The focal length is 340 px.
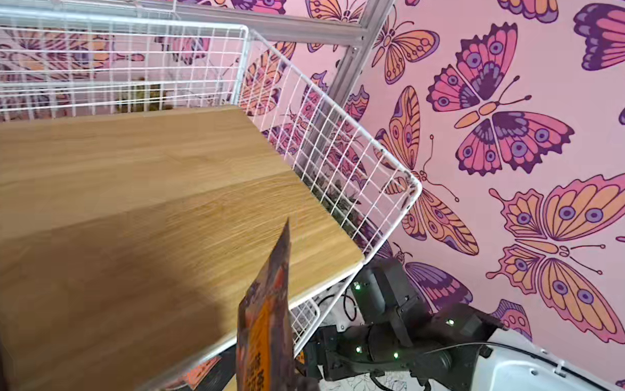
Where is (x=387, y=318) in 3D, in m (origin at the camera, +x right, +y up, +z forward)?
(0.085, -0.134, 0.400)

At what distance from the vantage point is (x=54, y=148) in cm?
21.7

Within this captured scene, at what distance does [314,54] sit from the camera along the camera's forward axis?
0.68 m

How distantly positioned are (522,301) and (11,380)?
2.257 ft

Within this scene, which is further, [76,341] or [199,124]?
[199,124]

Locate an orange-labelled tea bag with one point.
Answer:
(266,317)

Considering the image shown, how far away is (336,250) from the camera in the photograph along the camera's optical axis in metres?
0.25

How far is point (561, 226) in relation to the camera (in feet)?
1.79

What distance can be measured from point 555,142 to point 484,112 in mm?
112

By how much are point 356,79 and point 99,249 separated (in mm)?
669

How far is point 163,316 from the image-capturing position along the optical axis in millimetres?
171

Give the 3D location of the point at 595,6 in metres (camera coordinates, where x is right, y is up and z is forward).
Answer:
(0.370, 0.232, 0.474)

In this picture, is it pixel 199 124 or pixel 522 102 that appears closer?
pixel 199 124

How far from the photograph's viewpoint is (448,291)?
70.8 cm

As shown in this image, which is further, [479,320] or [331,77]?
[331,77]

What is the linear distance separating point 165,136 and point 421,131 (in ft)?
1.74

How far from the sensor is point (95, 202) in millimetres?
201

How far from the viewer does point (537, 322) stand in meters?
0.60
